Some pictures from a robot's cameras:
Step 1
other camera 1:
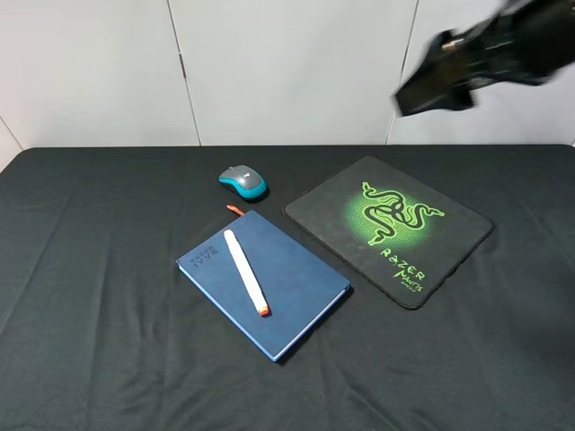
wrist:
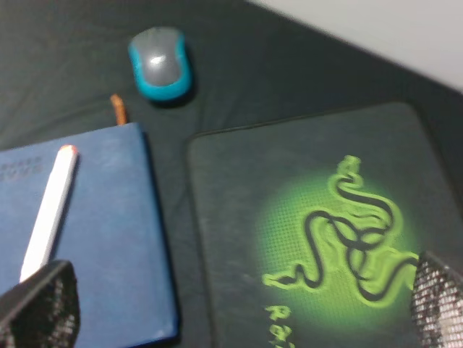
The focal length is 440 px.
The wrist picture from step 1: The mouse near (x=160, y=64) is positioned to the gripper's left.
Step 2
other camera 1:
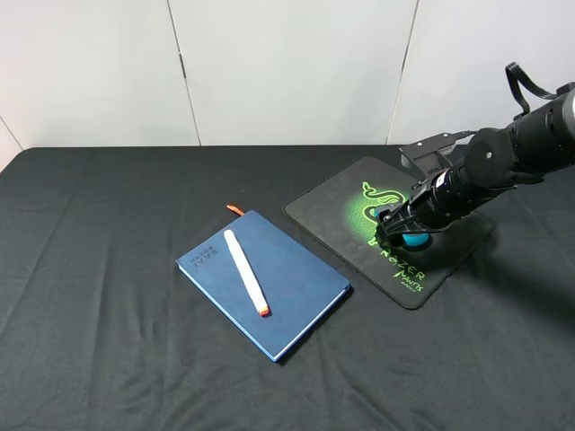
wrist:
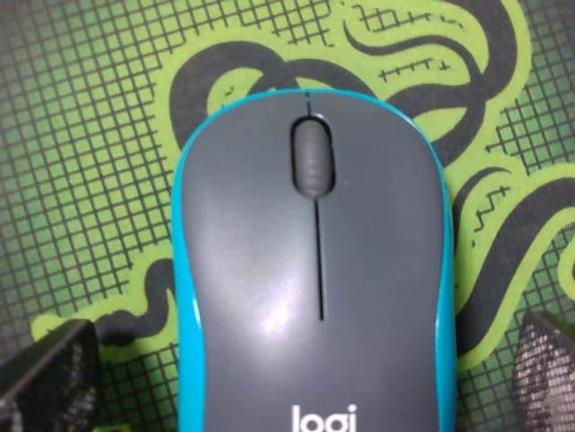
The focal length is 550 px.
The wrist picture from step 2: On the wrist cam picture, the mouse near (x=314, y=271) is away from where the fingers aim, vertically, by 0.027 m up.
